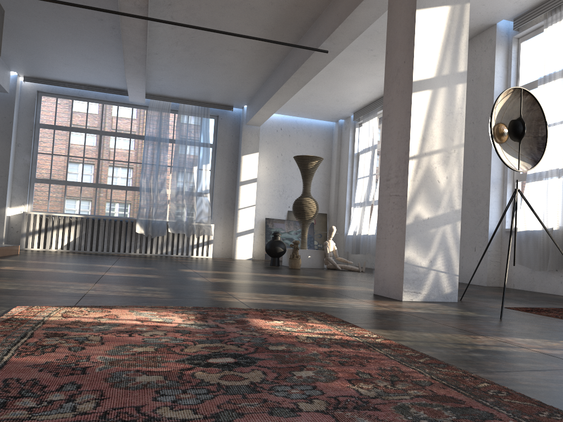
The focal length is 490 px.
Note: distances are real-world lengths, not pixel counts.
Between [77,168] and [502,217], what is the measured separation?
10387 millimetres

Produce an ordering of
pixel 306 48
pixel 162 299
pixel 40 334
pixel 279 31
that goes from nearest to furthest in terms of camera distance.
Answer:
pixel 40 334
pixel 162 299
pixel 306 48
pixel 279 31

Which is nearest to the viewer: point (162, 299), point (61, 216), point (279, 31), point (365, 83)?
point (162, 299)

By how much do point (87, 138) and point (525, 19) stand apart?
383 inches

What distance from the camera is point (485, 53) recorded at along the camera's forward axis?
757 cm

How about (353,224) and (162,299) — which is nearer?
(162,299)

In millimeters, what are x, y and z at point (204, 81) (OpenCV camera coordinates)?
(-2178, -3123, 10810)

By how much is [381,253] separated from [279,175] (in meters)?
8.77

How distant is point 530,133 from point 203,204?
352 inches

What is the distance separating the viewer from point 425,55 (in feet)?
14.9

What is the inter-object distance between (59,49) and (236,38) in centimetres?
371

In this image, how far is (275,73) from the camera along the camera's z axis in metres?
9.86

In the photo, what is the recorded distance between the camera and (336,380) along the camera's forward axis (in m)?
1.60

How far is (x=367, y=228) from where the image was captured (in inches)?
445

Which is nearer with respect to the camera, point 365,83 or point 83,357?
point 83,357

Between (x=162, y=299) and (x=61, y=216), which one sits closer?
(x=162, y=299)

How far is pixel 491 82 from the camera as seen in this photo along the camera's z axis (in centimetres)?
740

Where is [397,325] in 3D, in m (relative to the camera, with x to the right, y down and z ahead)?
(0.58, 0.63, 2.94)

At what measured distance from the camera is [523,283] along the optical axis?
6813 mm

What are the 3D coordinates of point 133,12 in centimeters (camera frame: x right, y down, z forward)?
(-230, -285, 665)

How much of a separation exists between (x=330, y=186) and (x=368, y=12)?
776 centimetres

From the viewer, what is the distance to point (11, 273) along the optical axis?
4862mm

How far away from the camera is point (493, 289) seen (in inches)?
261
